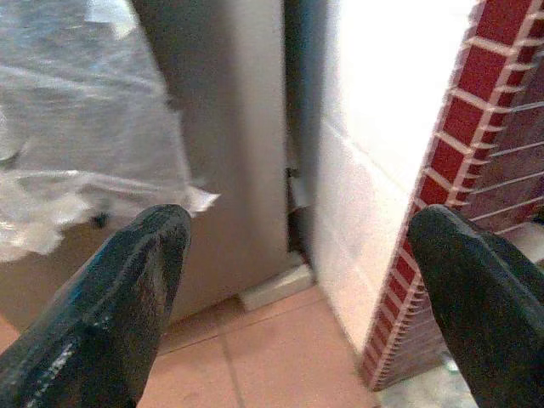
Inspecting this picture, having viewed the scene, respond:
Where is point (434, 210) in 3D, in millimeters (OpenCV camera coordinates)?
(45, 3, 94)

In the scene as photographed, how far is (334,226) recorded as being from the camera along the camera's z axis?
711 millimetres

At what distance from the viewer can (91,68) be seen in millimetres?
406

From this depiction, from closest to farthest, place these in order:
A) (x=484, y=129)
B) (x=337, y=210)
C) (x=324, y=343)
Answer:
(x=484, y=129), (x=337, y=210), (x=324, y=343)

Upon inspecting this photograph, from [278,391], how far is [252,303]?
211mm

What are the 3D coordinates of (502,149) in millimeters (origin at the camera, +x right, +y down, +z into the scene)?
(215, -46, 318)

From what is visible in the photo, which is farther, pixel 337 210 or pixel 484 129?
pixel 337 210

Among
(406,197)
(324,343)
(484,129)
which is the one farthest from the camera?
(324,343)

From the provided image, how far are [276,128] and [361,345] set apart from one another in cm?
49.6

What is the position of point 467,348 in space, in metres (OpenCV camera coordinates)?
(0.043, 0.033, 0.075)

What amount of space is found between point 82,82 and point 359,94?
1.197 ft

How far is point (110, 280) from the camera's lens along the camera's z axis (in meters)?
0.062

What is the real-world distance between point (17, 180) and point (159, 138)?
178mm

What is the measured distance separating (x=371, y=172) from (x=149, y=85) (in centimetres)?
34.0

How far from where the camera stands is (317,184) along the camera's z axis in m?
0.746

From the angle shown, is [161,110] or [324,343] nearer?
[161,110]

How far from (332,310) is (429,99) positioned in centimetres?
63.8

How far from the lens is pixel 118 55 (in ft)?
1.369

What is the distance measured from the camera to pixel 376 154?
1.632ft

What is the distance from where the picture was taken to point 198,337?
2.846 feet

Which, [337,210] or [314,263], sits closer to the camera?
[337,210]

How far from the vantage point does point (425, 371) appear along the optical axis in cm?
76.5

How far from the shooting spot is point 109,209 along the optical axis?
1.617 feet
